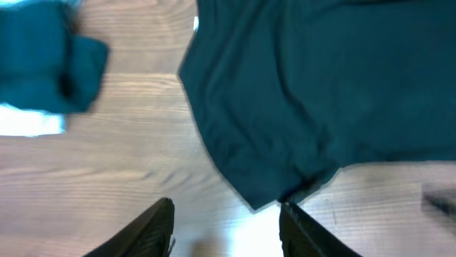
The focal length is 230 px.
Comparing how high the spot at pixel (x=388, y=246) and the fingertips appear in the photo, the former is lower.
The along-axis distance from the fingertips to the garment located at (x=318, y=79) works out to 288 mm.
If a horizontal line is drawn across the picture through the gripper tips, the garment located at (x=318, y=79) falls above it.
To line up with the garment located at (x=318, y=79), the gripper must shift right.
